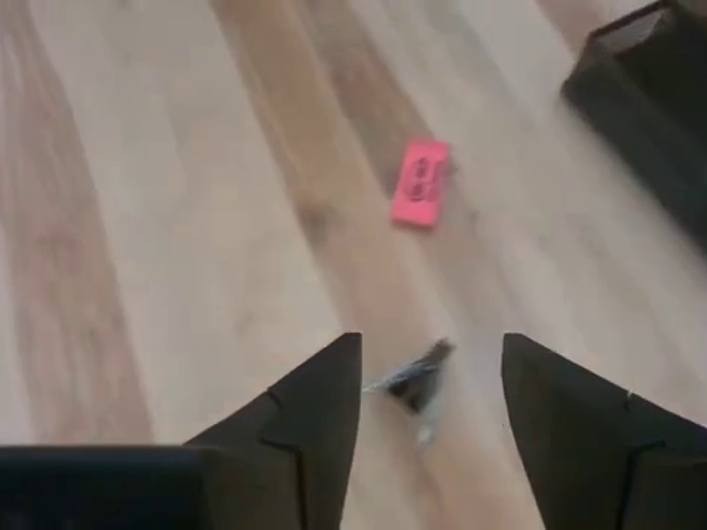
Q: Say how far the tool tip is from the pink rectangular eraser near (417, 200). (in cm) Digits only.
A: 12.6
